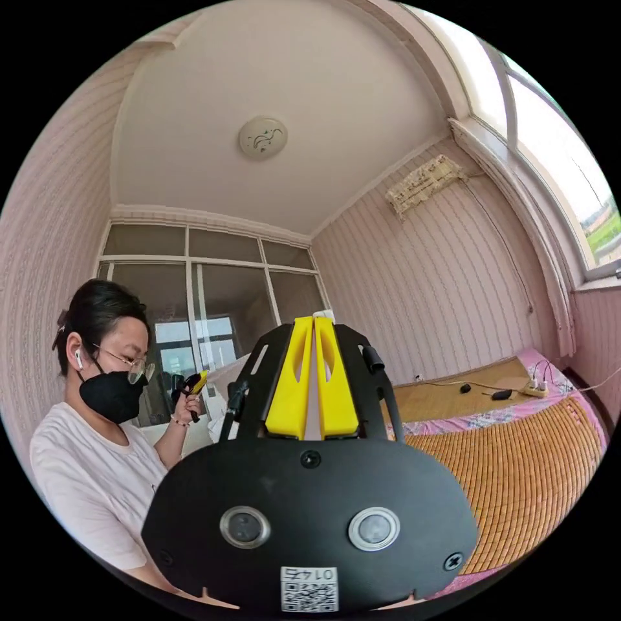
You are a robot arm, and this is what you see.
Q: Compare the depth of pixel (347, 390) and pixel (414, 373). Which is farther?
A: pixel (414, 373)
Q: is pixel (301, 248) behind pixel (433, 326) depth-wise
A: yes
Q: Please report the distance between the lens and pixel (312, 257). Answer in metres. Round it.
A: 3.2
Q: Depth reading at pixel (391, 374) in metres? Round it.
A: 2.2
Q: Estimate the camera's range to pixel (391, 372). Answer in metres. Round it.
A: 2.2
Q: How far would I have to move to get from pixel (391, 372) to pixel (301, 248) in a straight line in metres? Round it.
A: 2.5
